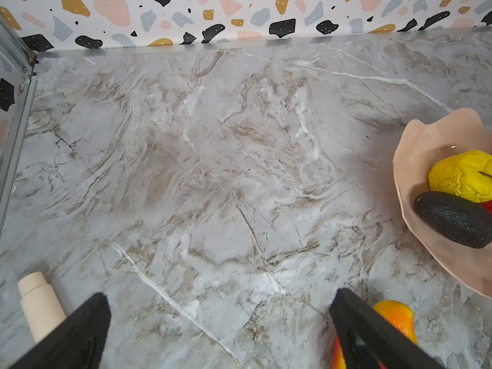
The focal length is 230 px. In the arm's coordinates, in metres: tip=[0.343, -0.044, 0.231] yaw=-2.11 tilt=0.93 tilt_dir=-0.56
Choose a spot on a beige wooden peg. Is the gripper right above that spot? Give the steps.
Beige wooden peg: at (38, 300)
Spot straight below the gripper: (214, 295)
Gap right in the picture ≈ -0.196 m
Gap up in the picture ≈ -0.003 m
Picture right, in the arm's axes = (cos(yaw), sin(yaw)) = (cos(-2.11), sin(-2.11)) = (-0.513, -0.858)
Picture up, in the arm's axes = (-sin(yaw), cos(yaw)) = (0.858, -0.513)
Move = gap right × picture right + gap up × picture up = -0.196 × (-0.513, -0.858) + (-0.003) × (0.858, -0.513) = (0.098, 0.170) m
Goal = tip + move = (0.343, -0.044) + (0.098, 0.170) = (0.441, 0.126) m
Distance to move = √(0.098² + 0.170²) = 0.196 m
Lined up (within 0.02 m)? 0.196 ≥ 0.02, so no
